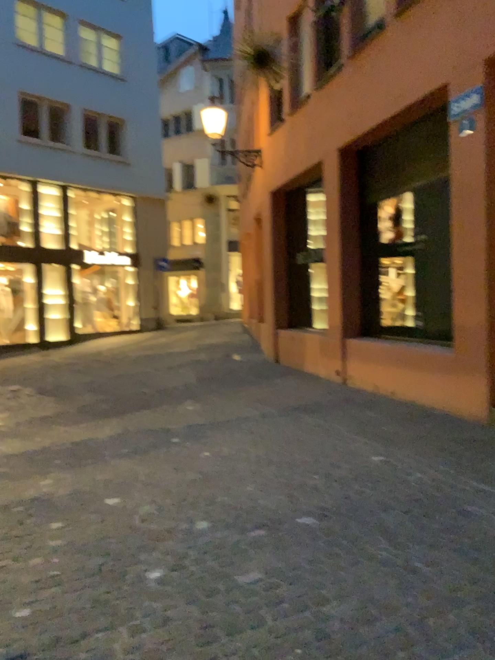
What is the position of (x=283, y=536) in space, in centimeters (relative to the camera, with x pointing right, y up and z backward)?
(20, -116, -300)

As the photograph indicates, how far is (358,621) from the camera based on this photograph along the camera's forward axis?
2182 millimetres

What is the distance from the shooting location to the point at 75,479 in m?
4.40

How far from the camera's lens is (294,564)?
2680 millimetres

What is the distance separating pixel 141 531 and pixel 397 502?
1537 millimetres

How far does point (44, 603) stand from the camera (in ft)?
8.28

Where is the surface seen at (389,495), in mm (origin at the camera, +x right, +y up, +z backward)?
(899, -1084, -3473)

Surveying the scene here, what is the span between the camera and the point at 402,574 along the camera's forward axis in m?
2.51

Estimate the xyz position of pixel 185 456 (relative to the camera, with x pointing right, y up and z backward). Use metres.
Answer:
(-0.52, -1.14, -4.73)

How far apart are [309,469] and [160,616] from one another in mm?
1955

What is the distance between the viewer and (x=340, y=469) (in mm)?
4039

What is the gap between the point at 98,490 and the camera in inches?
161

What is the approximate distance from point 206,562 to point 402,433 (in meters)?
2.66

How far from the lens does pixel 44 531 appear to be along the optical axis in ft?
11.0

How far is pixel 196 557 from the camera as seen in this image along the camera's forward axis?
2844 millimetres
